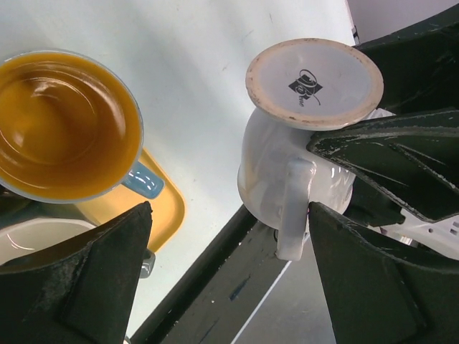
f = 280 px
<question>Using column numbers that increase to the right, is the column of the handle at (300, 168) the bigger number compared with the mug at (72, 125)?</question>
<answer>yes</answer>
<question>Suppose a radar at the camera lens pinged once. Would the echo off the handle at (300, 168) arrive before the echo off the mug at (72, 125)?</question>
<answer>yes</answer>
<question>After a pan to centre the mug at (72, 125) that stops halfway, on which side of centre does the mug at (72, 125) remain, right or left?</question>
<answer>left</answer>
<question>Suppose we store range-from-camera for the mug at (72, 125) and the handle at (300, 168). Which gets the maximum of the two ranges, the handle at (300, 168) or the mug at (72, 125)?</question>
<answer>the mug</answer>
